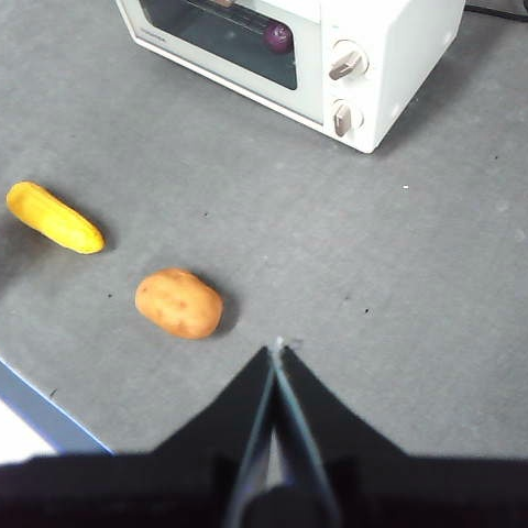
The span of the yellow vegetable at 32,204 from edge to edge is 1.6 inches.
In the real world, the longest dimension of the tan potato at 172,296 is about 3.5 inches.
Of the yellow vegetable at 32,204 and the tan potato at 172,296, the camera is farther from the yellow vegetable.
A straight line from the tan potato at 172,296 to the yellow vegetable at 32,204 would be 8.4 inches long.
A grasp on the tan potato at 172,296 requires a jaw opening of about 2.3 inches.
